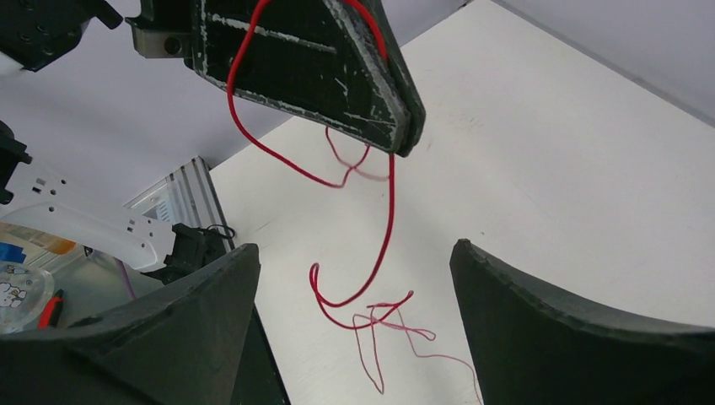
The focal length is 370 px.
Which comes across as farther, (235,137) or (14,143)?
(235,137)

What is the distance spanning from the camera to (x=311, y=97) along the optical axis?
12.6 centimetres

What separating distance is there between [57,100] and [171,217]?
27.2cm

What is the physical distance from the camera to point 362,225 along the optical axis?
1.957 feet

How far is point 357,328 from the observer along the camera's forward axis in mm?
519

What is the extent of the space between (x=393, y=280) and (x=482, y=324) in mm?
430

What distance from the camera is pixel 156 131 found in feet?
2.383

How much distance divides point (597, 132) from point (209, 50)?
592 millimetres

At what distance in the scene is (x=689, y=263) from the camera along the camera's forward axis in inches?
17.11

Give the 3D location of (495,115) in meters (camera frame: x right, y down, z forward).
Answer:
(0.235, -0.155, 0.622)

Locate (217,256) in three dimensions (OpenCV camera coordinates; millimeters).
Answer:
(-249, 89, 646)

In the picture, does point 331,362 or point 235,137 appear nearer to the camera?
point 331,362

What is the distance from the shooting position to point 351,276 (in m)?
0.561

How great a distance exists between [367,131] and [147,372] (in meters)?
0.087

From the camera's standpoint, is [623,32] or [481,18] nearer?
[623,32]

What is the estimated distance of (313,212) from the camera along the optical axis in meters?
0.641

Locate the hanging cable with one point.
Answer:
[390, 212]

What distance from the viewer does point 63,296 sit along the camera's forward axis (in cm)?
73.5
